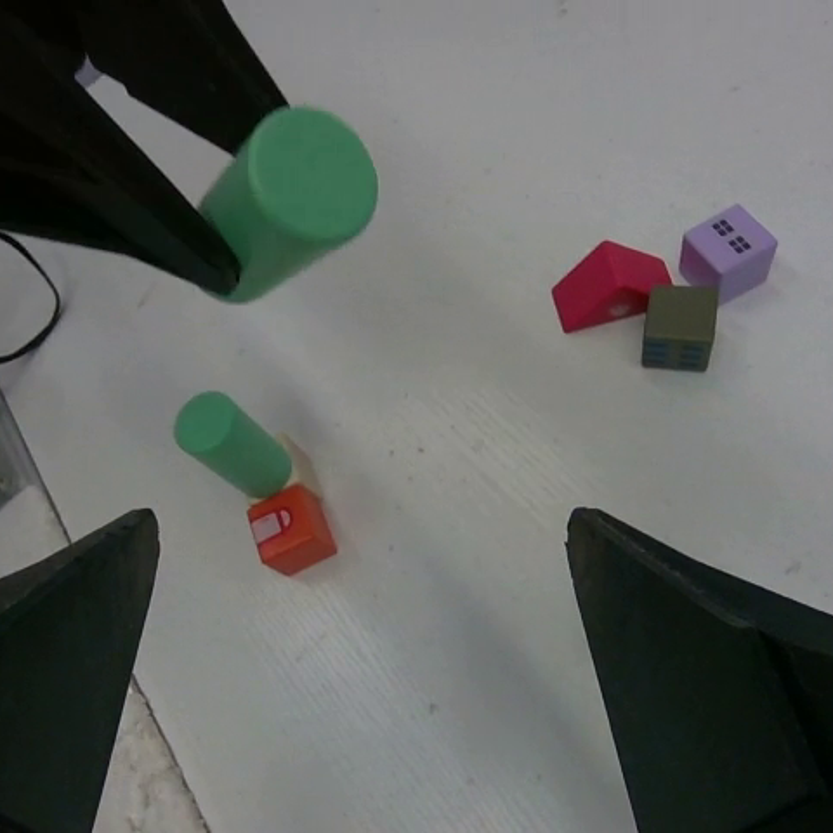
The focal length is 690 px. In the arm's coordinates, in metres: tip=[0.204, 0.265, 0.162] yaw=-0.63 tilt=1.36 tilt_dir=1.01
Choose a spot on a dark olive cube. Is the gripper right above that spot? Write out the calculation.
Dark olive cube: pixel (681, 320)
Going straight down, the gripper lands at: (491, 643)
Offset right in the image ≈ 0.100 m
Offset up in the image ≈ 0.130 m
Image right, in the arm's axes = (cos(yaw), sin(yaw)) = (cos(-0.63), sin(-0.63)) = (0.808, -0.589)
Image up, in the arm's axes = (-sin(yaw), cos(yaw)) = (0.589, 0.808)
Move = offset right × image right + offset up × image up = 0.100 × (0.808, -0.589) + 0.130 × (0.589, 0.808) = (0.157, 0.046) m
New position = tip + move = (0.204, 0.265) + (0.157, 0.046) = (0.361, 0.311) m
Distance to move = √(0.157² + 0.046²) = 0.164 m
Lined up (within 0.02 m)? 0.164 ≥ 0.02, so no
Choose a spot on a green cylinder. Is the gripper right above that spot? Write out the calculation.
Green cylinder: pixel (295, 195)
Going straight down, the gripper lands at: (491, 643)
Offset right in the image ≈ -0.001 m
Offset up in the image ≈ 0.052 m
Image right, in the arm's axes = (cos(yaw), sin(yaw)) = (cos(-0.63), sin(-0.63)) = (0.808, -0.589)
Image up, in the arm's axes = (-sin(yaw), cos(yaw)) = (0.589, 0.808)
Move = offset right × image right + offset up × image up = -0.001 × (0.808, -0.589) + 0.052 × (0.589, 0.808) = (0.030, 0.043) m
New position = tip + move = (0.204, 0.265) + (0.030, 0.043) = (0.234, 0.308) m
Distance to move = √(0.030² + 0.043²) = 0.052 m
Lined up (within 0.02 m)? 0.052 ≥ 0.02, so no
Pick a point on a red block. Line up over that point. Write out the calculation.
Red block: pixel (611, 282)
Going straight down, the gripper lands at: (491, 643)
Offset right in the image ≈ 0.075 m
Offset up in the image ≈ 0.157 m
Image right, in the arm's axes = (cos(yaw), sin(yaw)) = (cos(-0.63), sin(-0.63)) = (0.808, -0.589)
Image up, in the arm's axes = (-sin(yaw), cos(yaw)) = (0.589, 0.808)
Move = offset right × image right + offset up × image up = 0.075 × (0.808, -0.589) + 0.157 × (0.589, 0.808) = (0.153, 0.083) m
New position = tip + move = (0.204, 0.265) + (0.153, 0.083) = (0.357, 0.348) m
Distance to move = √(0.153² + 0.083²) = 0.174 m
Already lined up (within 0.02 m)? 0.174 ≥ 0.02, so no
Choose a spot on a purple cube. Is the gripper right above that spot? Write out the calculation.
Purple cube: pixel (728, 252)
Going straight down, the gripper lands at: (491, 643)
Offset right in the image ≈ 0.126 m
Offset up in the image ≈ 0.160 m
Image right, in the arm's axes = (cos(yaw), sin(yaw)) = (cos(-0.63), sin(-0.63)) = (0.808, -0.589)
Image up, in the arm's axes = (-sin(yaw), cos(yaw)) = (0.589, 0.808)
Move = offset right × image right + offset up × image up = 0.126 × (0.808, -0.589) + 0.160 × (0.589, 0.808) = (0.196, 0.055) m
New position = tip + move = (0.204, 0.265) + (0.196, 0.055) = (0.400, 0.320) m
Distance to move = √(0.196² + 0.055²) = 0.204 m
Lined up (within 0.02 m)? 0.204 ≥ 0.02, so no
